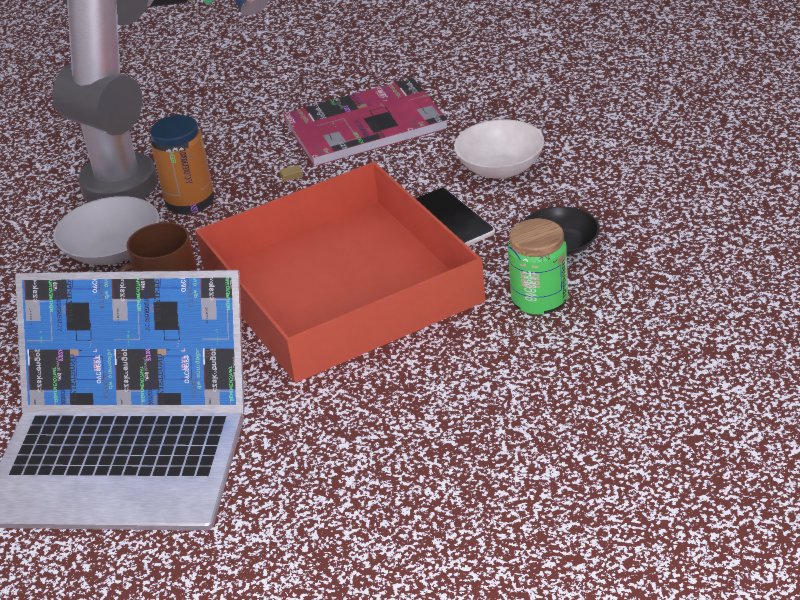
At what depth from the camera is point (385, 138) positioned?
8.134 ft

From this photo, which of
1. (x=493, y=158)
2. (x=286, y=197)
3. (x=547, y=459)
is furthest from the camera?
(x=493, y=158)

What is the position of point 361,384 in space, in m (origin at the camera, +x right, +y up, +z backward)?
(-0.052, -0.113, -2.014)

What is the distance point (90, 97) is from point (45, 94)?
476 millimetres

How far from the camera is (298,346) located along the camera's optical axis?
199.9cm

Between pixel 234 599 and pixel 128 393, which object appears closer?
pixel 234 599

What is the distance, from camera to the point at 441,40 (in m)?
2.76

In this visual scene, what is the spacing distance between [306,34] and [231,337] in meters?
1.02

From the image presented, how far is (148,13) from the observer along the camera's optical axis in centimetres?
296.9

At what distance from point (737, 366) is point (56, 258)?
1.05 meters

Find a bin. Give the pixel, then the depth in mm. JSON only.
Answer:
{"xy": [342, 269], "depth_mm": 2220}

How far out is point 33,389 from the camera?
2.01 meters

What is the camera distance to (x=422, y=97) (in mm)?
2566

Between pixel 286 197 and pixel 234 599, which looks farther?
pixel 286 197

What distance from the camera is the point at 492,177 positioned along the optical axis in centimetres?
235.2

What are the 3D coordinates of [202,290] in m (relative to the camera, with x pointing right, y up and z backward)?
(-0.258, 0.012, -1.966)

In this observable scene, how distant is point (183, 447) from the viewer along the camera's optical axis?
76.00 inches

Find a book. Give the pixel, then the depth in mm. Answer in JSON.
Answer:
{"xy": [364, 121], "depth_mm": 2522}

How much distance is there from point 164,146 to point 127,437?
1.779 ft
